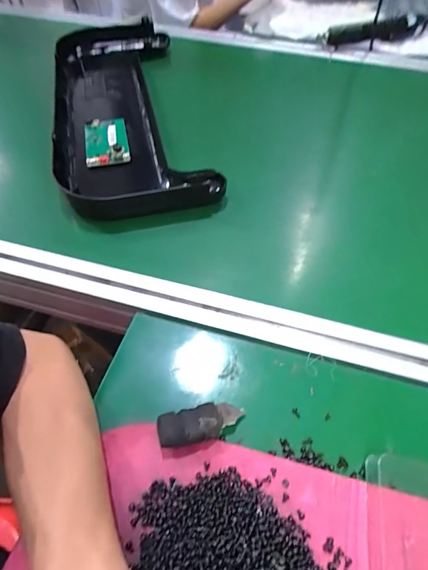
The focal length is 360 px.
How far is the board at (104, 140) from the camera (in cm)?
54.7
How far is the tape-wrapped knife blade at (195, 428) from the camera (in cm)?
29.9
